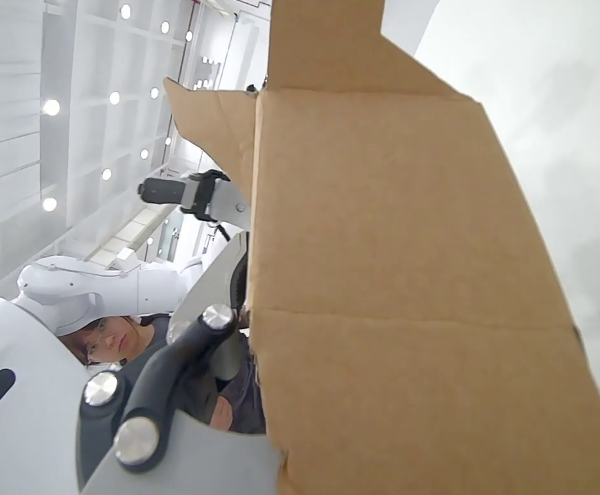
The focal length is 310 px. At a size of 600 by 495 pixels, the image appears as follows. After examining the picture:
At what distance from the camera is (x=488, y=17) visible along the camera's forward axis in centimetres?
35.8

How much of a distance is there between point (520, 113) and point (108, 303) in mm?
638

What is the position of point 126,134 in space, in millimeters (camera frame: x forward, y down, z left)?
(4885, -1993, 3027)

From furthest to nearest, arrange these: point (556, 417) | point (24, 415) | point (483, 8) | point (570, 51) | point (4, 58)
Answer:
point (4, 58) → point (483, 8) → point (24, 415) → point (570, 51) → point (556, 417)

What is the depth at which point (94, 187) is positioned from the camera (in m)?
4.63

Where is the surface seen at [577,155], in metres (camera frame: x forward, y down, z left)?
(0.227, -0.068, -0.207)

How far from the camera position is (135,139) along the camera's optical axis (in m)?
5.13

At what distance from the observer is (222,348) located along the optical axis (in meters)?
0.08

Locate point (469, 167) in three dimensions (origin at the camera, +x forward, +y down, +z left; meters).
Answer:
(0.090, -0.024, -0.049)

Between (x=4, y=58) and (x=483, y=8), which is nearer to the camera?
(x=483, y=8)

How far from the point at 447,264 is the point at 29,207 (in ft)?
17.14

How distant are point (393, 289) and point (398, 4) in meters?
2.87

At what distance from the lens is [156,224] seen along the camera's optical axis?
18.179 feet

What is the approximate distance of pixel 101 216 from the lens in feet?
16.23

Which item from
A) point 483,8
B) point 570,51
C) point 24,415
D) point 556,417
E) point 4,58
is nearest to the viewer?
point 556,417

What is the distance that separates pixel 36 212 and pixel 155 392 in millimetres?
5269

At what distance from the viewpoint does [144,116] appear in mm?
5100

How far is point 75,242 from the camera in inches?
180.91

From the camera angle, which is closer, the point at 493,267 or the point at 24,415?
the point at 493,267

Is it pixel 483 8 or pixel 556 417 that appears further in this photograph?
pixel 483 8

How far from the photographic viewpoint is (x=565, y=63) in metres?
0.25

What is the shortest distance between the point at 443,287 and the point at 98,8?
546.4 cm

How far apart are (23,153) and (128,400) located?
16.636 feet
